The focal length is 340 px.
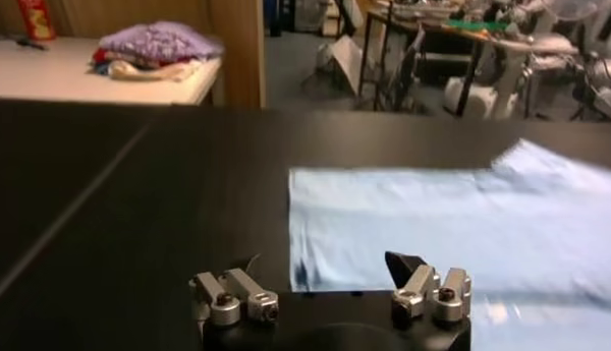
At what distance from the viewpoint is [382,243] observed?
362 millimetres

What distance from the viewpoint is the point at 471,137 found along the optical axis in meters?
0.611

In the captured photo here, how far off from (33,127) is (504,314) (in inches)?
27.83

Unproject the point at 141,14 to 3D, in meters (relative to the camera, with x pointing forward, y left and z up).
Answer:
(1.250, 0.608, 0.594)

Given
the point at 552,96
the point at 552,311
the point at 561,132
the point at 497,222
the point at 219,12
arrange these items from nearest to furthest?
1. the point at 552,311
2. the point at 497,222
3. the point at 561,132
4. the point at 219,12
5. the point at 552,96

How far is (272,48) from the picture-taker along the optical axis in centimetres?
473.4

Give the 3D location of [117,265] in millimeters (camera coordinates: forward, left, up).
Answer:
(319, 179, -86)

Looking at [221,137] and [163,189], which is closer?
[163,189]

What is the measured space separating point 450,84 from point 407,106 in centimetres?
44.8

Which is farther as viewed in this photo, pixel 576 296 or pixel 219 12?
pixel 219 12

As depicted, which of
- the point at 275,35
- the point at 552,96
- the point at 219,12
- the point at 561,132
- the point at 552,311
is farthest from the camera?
the point at 275,35

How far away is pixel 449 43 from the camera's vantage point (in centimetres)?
372.8

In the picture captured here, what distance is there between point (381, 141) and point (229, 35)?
83.7 cm

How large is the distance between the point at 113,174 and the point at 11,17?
3.958 feet

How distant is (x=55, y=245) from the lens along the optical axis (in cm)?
33.6

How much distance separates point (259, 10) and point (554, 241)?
0.889 metres

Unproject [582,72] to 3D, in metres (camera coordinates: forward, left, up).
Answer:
(1.432, -1.215, 0.449)

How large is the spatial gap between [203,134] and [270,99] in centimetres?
254.9

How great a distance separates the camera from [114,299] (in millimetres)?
287

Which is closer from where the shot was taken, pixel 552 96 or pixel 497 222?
pixel 497 222

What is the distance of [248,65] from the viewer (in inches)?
42.30

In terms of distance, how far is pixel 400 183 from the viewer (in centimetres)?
46.6

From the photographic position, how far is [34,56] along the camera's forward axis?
90.1cm
